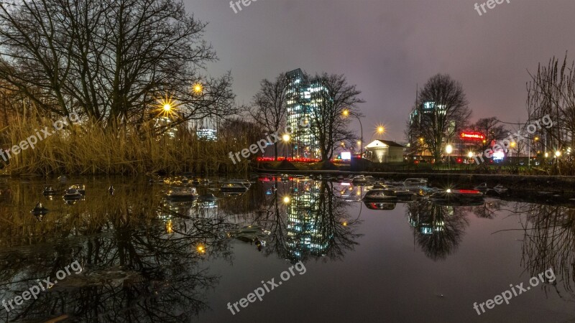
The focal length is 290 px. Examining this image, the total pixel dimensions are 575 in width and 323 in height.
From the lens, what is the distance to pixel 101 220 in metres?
2.86

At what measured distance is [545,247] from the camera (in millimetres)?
2305

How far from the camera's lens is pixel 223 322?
3.98ft

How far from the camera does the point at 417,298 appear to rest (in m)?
1.44

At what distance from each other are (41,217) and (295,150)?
76570 millimetres

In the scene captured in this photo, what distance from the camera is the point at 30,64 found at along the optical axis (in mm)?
12648

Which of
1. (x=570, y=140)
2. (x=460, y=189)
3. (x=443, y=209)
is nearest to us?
(x=443, y=209)

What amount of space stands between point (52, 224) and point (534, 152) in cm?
1133

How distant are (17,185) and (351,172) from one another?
14183 mm

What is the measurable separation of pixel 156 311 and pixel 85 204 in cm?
321

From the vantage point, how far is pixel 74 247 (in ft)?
6.67

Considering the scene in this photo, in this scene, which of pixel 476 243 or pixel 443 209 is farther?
pixel 443 209

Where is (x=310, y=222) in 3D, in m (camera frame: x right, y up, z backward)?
(0.25, -0.66, -3.13)

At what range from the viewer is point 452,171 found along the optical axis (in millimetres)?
18344

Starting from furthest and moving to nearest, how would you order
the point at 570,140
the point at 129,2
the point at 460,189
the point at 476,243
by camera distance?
the point at 129,2, the point at 570,140, the point at 460,189, the point at 476,243

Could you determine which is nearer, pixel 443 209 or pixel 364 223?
pixel 364 223

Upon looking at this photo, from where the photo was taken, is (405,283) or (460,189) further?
(460,189)

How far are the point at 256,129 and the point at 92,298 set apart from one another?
1382cm

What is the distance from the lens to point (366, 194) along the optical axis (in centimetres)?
545

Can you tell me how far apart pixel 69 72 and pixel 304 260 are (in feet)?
53.4

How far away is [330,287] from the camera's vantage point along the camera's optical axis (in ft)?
5.11

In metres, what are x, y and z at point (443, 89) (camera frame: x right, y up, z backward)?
(21.85, 10.14, -41.09)

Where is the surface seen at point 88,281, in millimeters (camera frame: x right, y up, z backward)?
(-1025, -621, -1509)
